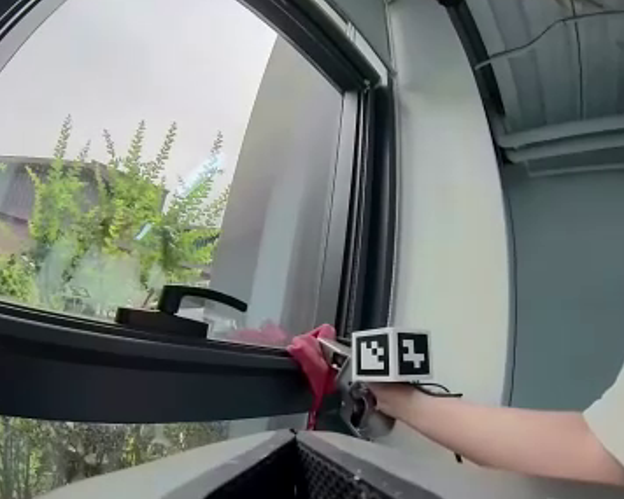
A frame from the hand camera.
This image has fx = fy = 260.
Where along the depth axis is the point at column 346, row 230, counting from the camera (cm)? Its depth is about 57.6 centimetres.
Taking the point at column 146, row 326 as the closer one, how much farther is the point at column 263, row 354 (cm)? Roughly 8.2 centimetres farther from the camera.
Could you estimate how far the point at column 432, row 256 is from the camera (cm)? 51.3 centimetres or so.
i need the depth for the point at column 474, row 333
I need it in cm. Roughly 40.7 centimetres from the viewpoint.
